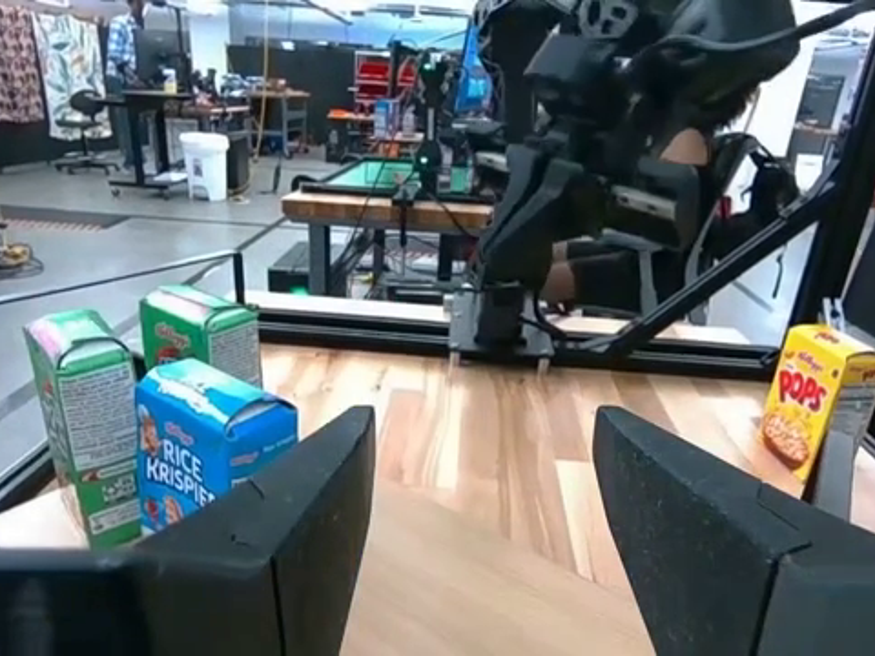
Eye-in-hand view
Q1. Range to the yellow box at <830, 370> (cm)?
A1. 50.1 cm

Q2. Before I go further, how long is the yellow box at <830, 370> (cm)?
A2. 13.1 cm

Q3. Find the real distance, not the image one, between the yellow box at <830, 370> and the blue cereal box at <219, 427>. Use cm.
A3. 49.6 cm

